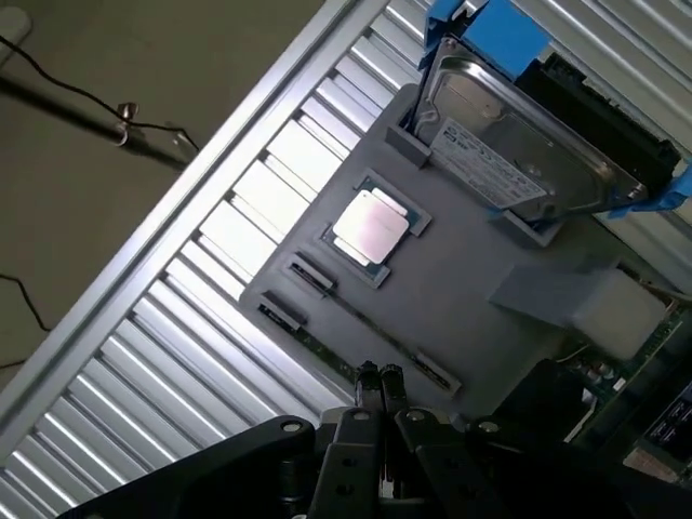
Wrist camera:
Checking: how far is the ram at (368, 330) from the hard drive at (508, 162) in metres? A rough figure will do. 0.15 metres
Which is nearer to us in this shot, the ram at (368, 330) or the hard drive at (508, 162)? The hard drive
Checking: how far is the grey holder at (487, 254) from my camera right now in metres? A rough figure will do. 0.30 metres
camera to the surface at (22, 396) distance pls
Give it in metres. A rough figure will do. 0.33 metres
